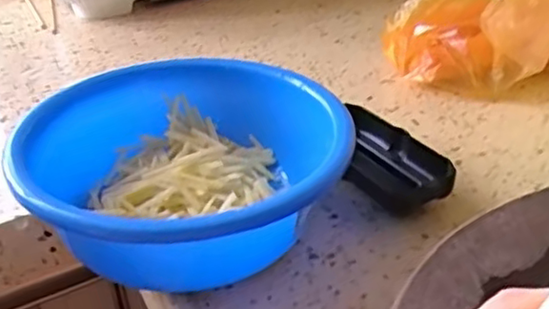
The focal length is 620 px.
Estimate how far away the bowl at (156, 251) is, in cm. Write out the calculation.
Endpoints: (1, 163), (350, 163)
True size ≈ 21.2 cm
Size in the image = 350 - 1 = 349 px
Distance from the camera = focal length · true size / size in the image = 620 · 21.2 / 349 = 37.7 cm
